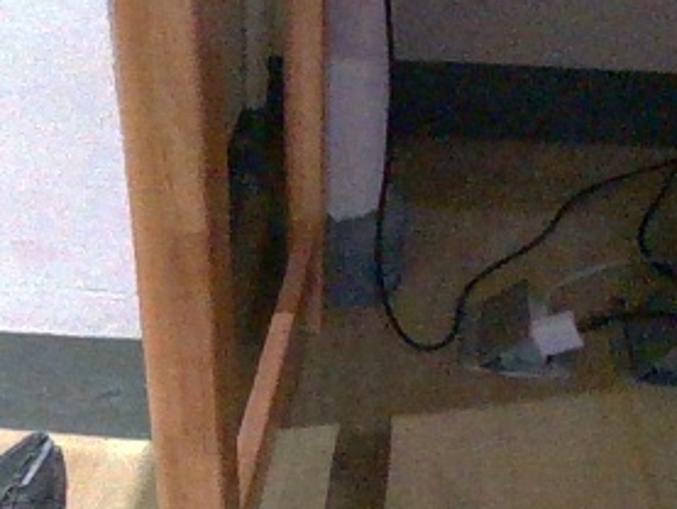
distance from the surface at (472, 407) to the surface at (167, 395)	50.9 centimeters
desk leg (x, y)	(169, 211)
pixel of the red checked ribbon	not in the image
